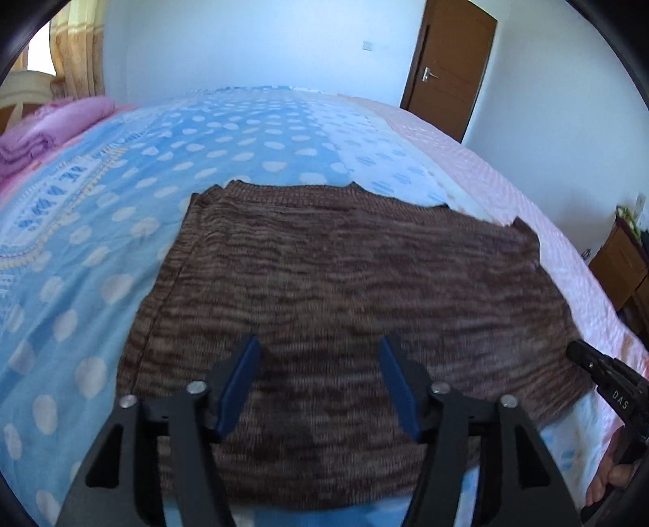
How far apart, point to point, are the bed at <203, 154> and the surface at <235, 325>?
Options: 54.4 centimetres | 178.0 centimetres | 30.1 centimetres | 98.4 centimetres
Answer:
30.1 centimetres
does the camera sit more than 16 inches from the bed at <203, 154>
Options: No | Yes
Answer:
No
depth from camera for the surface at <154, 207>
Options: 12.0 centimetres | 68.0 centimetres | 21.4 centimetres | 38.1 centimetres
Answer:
21.4 centimetres
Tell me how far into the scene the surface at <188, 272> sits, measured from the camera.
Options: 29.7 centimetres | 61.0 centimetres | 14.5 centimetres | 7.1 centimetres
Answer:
14.5 centimetres
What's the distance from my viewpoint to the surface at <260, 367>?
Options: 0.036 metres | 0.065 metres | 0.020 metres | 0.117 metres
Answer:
0.117 metres
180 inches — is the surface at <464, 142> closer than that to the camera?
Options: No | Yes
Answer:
Yes
